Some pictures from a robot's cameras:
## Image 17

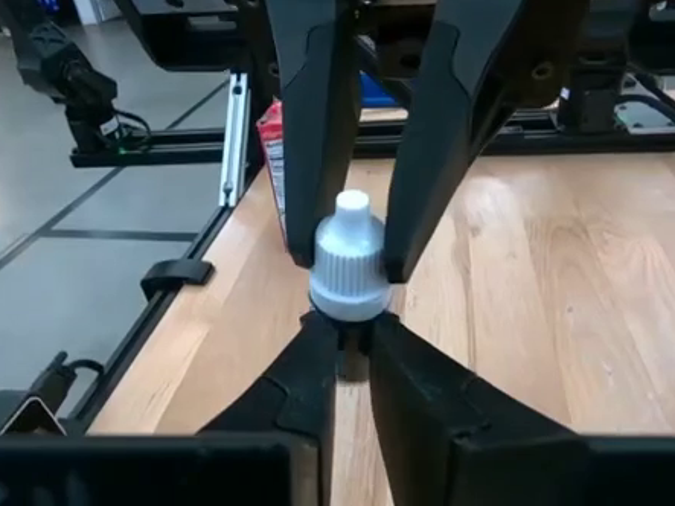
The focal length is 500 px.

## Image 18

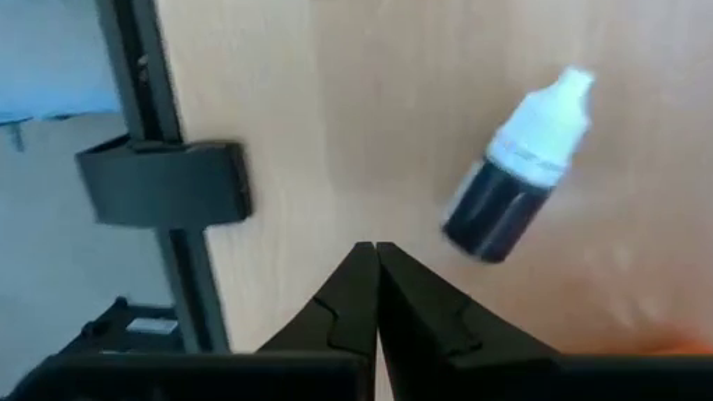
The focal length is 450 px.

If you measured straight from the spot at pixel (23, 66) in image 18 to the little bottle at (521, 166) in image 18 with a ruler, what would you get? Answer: 49.0cm
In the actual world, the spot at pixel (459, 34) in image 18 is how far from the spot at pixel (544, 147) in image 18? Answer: 3.4cm
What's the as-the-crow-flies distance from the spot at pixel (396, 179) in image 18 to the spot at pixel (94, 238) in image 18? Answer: 135.4cm
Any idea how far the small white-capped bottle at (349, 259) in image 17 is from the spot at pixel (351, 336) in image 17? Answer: 1.7cm
